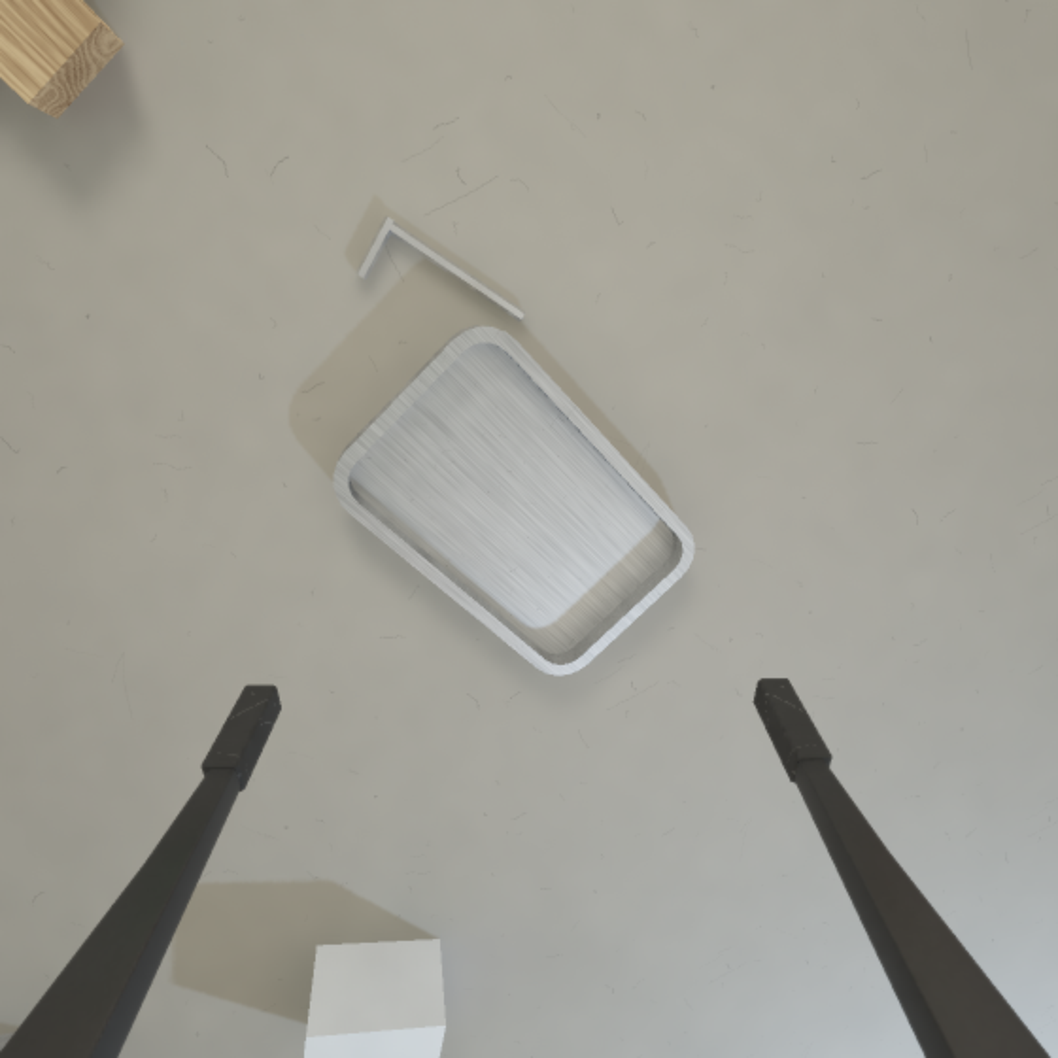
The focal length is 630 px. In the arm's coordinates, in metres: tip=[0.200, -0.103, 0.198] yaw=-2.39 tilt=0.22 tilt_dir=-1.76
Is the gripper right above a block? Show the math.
Block: pixel (51, 50)
Where the gripper would land: (470, 537)
Offset right in the picture: about -0.102 m
Offset up in the picture: about 0.144 m
Picture right, in the arm's axes = (cos(yaw), sin(yaw)) = (cos(-2.39), sin(-2.39)) = (-0.731, -0.683)
Picture up, in the arm's axes = (-sin(yaw), cos(yaw)) = (0.683, -0.731)
Move = offset right * picture right + offset up * picture up = -0.102 * (-0.731, -0.683) + 0.144 * (0.683, -0.731) = (0.173, -0.036) m
New position = tip + move = (0.200, -0.103) + (0.173, -0.036) = (0.373, -0.139) m
Length of the move = sqrt(0.173^2 + (-0.036)^2) = 0.177 m
Lined up (within 0.02 m)? 0.177 >= 0.02, so no
